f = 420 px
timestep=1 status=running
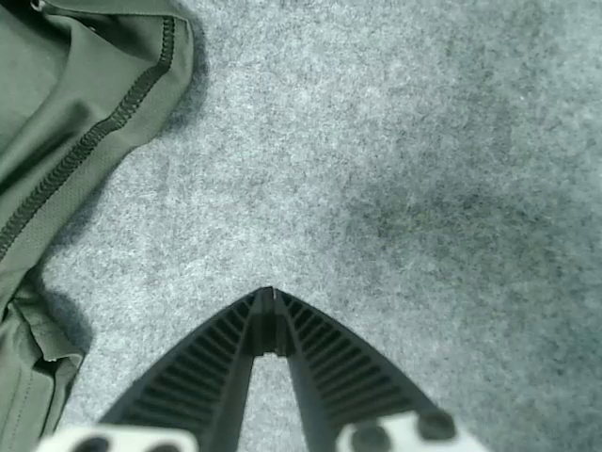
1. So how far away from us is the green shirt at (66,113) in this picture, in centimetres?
16.0 cm
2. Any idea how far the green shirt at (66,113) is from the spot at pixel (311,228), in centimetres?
10.6 cm
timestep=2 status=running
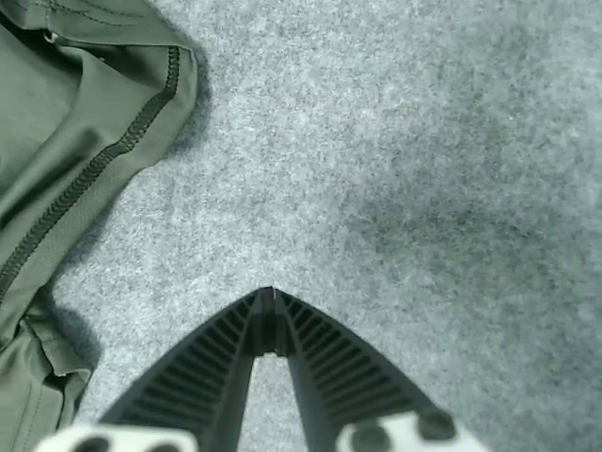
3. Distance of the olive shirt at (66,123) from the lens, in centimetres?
16.7 cm
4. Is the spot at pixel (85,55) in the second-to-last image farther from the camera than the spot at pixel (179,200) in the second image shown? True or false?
false
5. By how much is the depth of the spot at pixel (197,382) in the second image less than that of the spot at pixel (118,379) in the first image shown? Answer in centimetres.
10.6 cm
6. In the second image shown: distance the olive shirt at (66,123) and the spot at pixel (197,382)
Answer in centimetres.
12.7 cm
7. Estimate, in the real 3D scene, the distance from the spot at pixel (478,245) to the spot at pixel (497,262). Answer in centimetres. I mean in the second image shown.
1.1 cm
